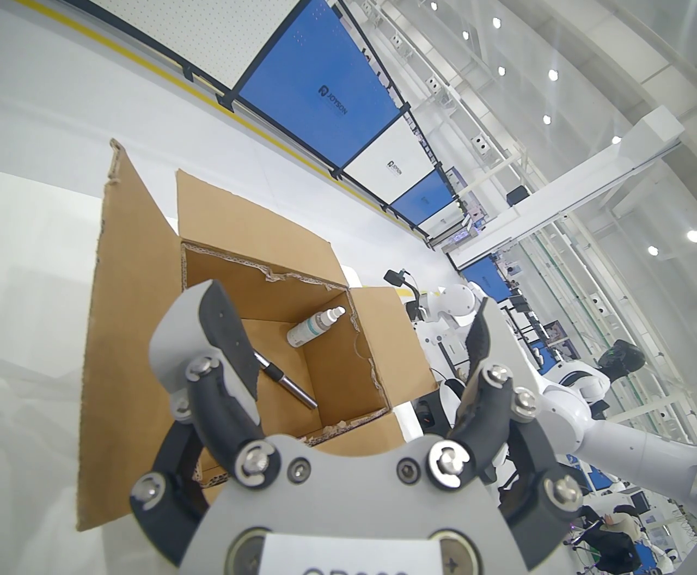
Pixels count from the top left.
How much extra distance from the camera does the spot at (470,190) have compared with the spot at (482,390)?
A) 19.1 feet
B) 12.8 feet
A) 19.1 feet

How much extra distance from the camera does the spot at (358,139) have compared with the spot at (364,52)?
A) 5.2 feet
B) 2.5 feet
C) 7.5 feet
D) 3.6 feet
B) 2.5 feet

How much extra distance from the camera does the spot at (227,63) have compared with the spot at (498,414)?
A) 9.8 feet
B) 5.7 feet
B) 5.7 feet

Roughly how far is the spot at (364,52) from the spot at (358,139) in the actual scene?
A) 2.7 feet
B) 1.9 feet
A) 2.7 feet

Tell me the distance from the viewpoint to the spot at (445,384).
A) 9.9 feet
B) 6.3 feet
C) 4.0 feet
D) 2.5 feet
B) 6.3 feet

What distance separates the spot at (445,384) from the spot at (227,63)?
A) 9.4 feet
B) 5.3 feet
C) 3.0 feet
A) 9.4 feet

